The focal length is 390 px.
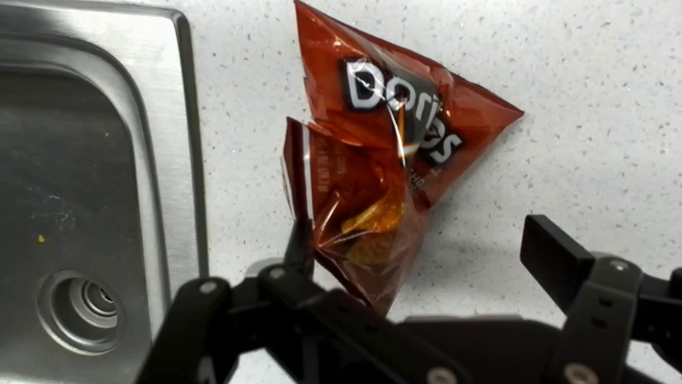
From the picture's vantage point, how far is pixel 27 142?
347 mm

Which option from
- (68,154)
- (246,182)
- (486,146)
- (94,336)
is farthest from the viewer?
(94,336)

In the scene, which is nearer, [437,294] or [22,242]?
[437,294]

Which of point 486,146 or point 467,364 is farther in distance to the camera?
point 486,146

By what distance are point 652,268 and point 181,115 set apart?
11.96 inches

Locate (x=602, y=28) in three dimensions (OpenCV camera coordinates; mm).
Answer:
(139, -89, 211)

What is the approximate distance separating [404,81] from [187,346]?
0.12m

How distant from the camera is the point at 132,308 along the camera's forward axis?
1.279ft

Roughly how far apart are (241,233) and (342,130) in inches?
5.61

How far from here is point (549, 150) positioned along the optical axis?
23.2cm

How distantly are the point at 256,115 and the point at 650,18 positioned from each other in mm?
224

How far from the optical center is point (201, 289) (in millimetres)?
106

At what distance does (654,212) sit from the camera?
23.4 cm

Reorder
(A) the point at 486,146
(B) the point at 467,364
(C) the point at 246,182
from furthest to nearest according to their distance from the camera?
(C) the point at 246,182 → (A) the point at 486,146 → (B) the point at 467,364

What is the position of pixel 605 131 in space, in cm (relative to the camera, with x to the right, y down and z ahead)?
(15.0, -3.5, 22.5)

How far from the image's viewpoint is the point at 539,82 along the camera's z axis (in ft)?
0.73

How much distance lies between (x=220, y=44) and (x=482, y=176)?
178 millimetres

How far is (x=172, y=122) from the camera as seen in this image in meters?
0.24

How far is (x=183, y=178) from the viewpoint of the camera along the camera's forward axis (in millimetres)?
248

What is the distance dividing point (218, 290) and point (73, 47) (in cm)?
22.0

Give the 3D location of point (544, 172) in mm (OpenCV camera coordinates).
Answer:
(121, -12, 235)

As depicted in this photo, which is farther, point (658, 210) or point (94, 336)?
point (94, 336)

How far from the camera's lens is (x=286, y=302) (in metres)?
0.10
